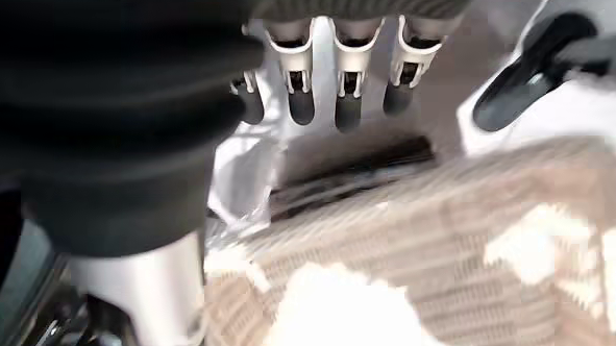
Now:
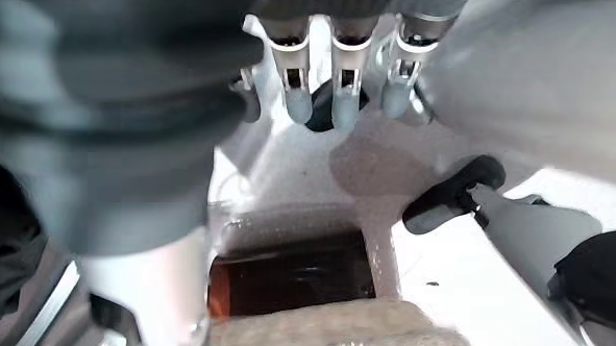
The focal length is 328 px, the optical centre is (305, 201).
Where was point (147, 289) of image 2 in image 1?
on the gripper
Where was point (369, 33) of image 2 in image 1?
on the gripper
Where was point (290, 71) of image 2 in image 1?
on the gripper
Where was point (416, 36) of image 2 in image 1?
on the gripper
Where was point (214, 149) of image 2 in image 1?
on the gripper
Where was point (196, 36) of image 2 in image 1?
on the gripper
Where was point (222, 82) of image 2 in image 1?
on the gripper
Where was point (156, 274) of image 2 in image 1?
on the gripper
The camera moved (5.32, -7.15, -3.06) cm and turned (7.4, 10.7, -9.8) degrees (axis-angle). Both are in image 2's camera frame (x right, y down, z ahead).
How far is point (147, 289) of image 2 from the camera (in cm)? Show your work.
In image 1: it moves with the camera, so can't triangulate
Estimated depth ~ 7.1 cm
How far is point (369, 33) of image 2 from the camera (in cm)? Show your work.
In image 1: it moves with the camera, so can't triangulate
Estimated depth ~ 12.6 cm
